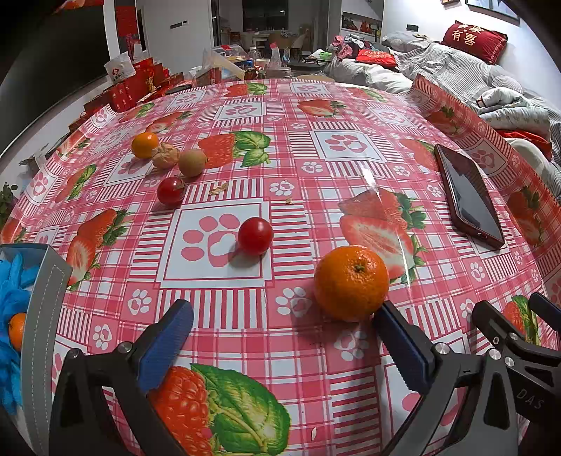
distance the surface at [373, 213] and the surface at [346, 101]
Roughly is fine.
292 mm.
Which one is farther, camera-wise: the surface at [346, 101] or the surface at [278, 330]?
The surface at [346, 101].
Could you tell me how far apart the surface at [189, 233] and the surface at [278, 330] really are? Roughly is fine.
93 mm.
